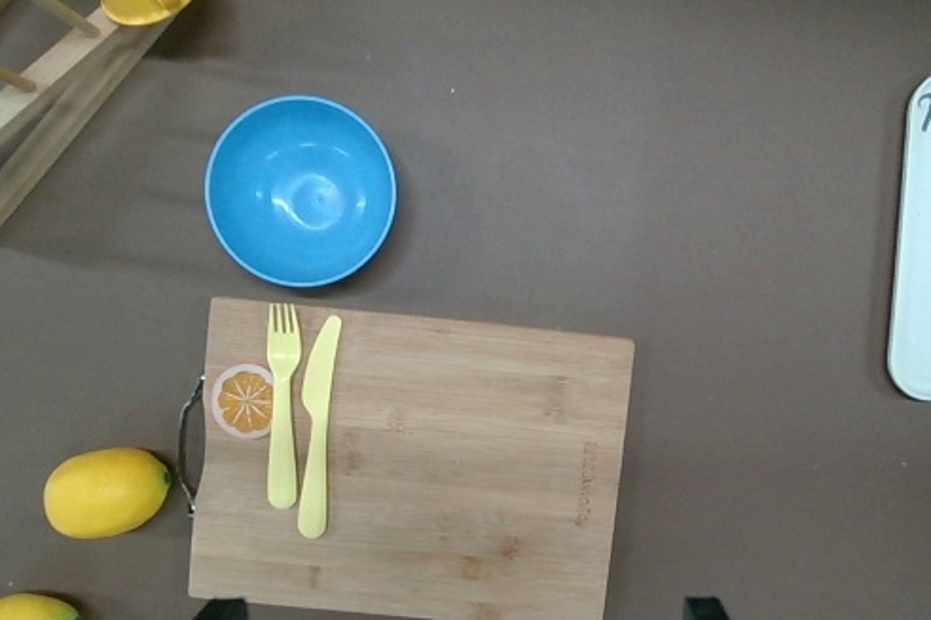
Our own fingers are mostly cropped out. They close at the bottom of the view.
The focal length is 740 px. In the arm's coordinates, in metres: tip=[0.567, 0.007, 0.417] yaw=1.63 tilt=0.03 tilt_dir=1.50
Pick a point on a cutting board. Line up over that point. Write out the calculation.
Cutting board: at (476, 433)
Where the gripper would land: (485, 367)
Offset right in the image ≈ -0.008 m
Offset up in the image ≈ -0.052 m
Image right, in the arm's axes = (cos(yaw), sin(yaw)) = (cos(1.63), sin(1.63)) = (-0.059, 0.998)
Image up, in the arm's axes = (-sin(yaw), cos(yaw)) = (-0.998, -0.059)
Move = offset right × image right + offset up × image up = -0.008 × (-0.059, 0.998) + (-0.052) × (-0.998, -0.059) = (0.052, -0.005) m
New position = tip + move = (0.567, 0.007) + (0.052, -0.005) = (0.619, 0.002) m
Distance to move = √(0.052² + (-0.005)²) = 0.052 m
Lined up before moving (within 0.02 m)? 0.052 ≥ 0.02, so no
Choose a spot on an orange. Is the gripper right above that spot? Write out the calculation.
Orange: at (239, 399)
Where the gripper would land: (485, 367)
Offset right in the image ≈ -0.190 m
Offset up in the image ≈ -0.020 m
Image right, in the arm's axes = (cos(yaw), sin(yaw)) = (cos(1.63), sin(1.63)) = (-0.059, 0.998)
Image up, in the arm's axes = (-sin(yaw), cos(yaw)) = (-0.998, -0.059)
Move = offset right × image right + offset up × image up = -0.190 × (-0.059, 0.998) + (-0.020) × (-0.998, -0.059) = (0.031, -0.188) m
New position = tip + move = (0.567, 0.007) + (0.031, -0.188) = (0.598, -0.181) m
Distance to move = √(0.031² + (-0.188)²) = 0.191 m
Lined up (within 0.02 m)? 0.191 ≥ 0.02, so no
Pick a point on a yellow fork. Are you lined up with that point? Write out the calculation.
Yellow fork: at (283, 317)
Where the gripper would land: (485, 367)
Offset right in the image ≈ -0.154 m
Offset up in the image ≈ 0.042 m
Image right, in the arm's axes = (cos(yaw), sin(yaw)) = (cos(1.63), sin(1.63)) = (-0.059, 0.998)
Image up, in the arm's axes = (-sin(yaw), cos(yaw)) = (-0.998, -0.059)
Move = offset right × image right + offset up × image up = -0.154 × (-0.059, 0.998) + 0.042 × (-0.998, -0.059) = (-0.033, -0.156) m
New position = tip + move = (0.567, 0.007) + (-0.033, -0.156) = (0.534, -0.149) m
Distance to move = √((-0.033)² + (-0.156)²) = 0.159 m
Lined up (within 0.02 m)? 0.159 ≥ 0.02, so no
